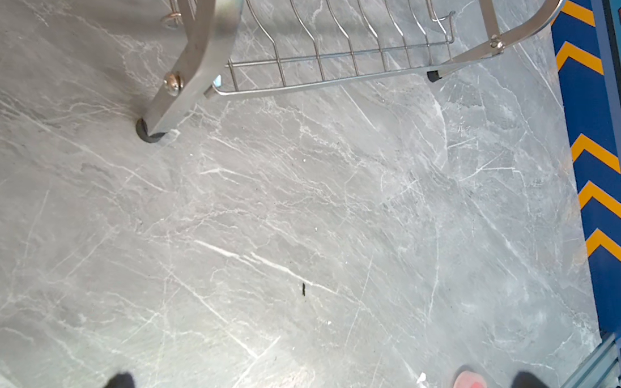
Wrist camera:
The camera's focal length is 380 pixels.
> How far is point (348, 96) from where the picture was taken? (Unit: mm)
approx. 340 mm
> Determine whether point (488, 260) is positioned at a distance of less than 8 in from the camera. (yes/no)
no
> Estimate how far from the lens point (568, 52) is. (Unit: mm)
approx. 684 mm
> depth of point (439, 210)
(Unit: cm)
approx. 40.5 cm
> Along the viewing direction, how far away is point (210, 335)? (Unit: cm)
approx. 25.1 cm
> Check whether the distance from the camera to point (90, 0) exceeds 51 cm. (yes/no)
no
